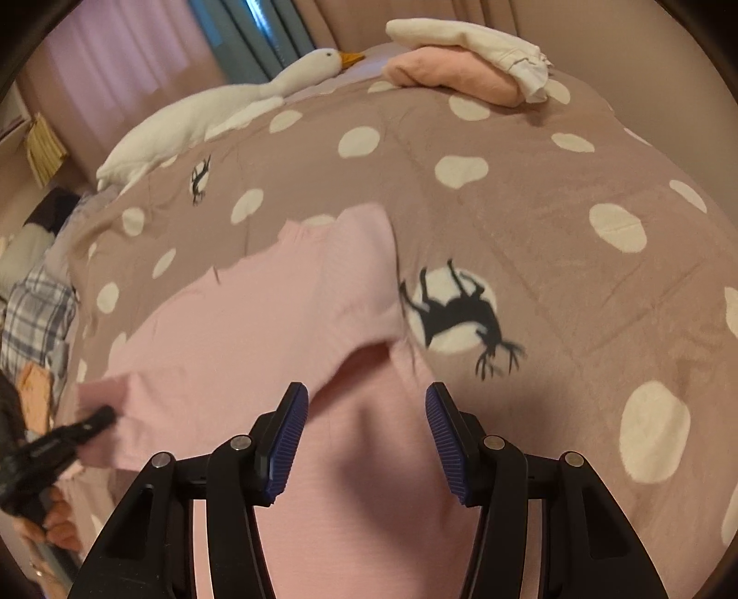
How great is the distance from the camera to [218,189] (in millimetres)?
433

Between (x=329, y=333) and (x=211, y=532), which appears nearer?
(x=211, y=532)

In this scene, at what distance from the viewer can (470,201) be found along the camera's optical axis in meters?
0.26

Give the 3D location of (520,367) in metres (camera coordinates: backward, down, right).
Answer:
(-0.164, 0.033, 0.098)

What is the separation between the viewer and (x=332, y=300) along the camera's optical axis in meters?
0.22

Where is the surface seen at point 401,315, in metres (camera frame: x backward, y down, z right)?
(-0.208, -0.001, 0.024)

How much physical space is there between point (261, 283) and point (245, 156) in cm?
31.3

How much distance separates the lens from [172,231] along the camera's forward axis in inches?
17.92

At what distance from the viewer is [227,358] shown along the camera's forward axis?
0.24 m

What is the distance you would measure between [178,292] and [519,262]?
40.7 centimetres

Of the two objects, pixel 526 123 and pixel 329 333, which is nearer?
pixel 329 333

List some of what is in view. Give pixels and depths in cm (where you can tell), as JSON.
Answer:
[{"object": "plaid cloth", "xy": [37, 318]}, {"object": "white plush goose", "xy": [231, 106], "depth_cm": 52.7}]

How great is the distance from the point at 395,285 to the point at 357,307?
38mm

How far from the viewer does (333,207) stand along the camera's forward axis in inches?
12.69

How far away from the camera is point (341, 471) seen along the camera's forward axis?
0.532 ft

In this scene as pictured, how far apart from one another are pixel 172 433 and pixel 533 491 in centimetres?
29.2

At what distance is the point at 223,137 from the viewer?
0.46 m

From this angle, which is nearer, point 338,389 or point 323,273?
point 338,389
